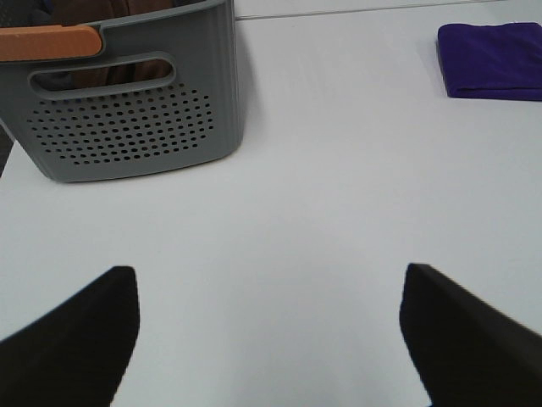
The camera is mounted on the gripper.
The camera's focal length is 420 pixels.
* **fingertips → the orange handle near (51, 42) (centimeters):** 29.9
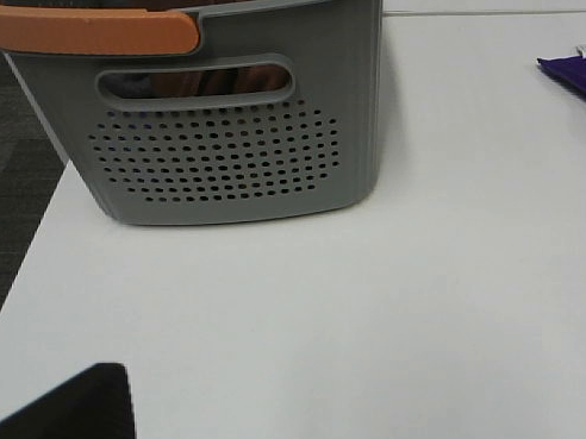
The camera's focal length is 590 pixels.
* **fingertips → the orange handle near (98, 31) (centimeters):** 30.2
